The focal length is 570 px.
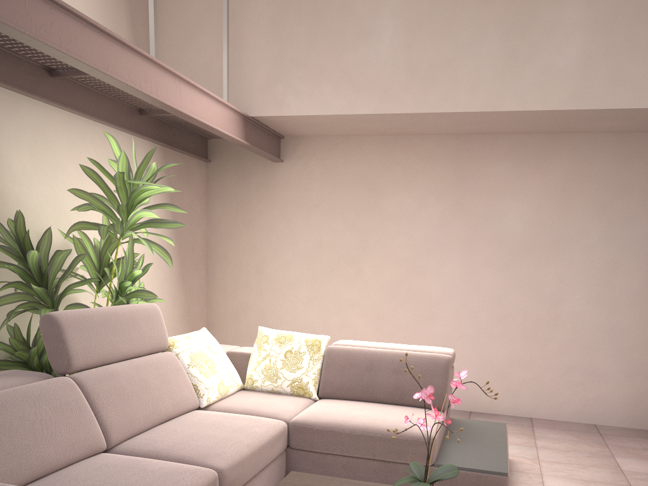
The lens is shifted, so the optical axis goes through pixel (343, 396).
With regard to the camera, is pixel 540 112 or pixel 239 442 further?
pixel 540 112

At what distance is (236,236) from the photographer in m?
5.21

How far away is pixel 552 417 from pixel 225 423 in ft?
9.99

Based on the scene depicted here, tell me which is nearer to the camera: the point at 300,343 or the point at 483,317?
the point at 300,343

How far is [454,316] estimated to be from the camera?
15.9 feet

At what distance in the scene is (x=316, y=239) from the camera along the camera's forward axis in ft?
16.5

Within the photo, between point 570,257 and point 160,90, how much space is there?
3165 millimetres

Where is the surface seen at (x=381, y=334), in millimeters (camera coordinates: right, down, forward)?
(333, -544, 5046)

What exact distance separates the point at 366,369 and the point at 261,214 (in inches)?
92.5

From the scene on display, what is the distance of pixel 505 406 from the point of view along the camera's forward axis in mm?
4890

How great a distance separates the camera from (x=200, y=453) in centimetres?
242

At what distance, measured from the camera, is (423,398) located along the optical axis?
70.7 inches

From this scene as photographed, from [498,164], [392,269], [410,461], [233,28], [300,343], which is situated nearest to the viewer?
[410,461]

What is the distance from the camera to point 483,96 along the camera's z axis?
3.84 m

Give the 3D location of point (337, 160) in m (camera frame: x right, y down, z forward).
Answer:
(-0.05, -1.99, 4.84)

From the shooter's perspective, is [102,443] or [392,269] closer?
[102,443]

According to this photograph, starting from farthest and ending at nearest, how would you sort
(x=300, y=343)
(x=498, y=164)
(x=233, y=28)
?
(x=498, y=164) → (x=233, y=28) → (x=300, y=343)

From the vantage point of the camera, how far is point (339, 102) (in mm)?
4086

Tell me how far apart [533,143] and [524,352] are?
162cm

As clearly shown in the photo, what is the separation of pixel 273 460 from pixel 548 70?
306 cm

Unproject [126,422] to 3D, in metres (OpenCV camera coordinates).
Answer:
(-0.96, 0.12, 2.55)

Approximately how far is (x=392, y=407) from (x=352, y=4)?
2823 millimetres

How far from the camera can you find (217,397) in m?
3.26
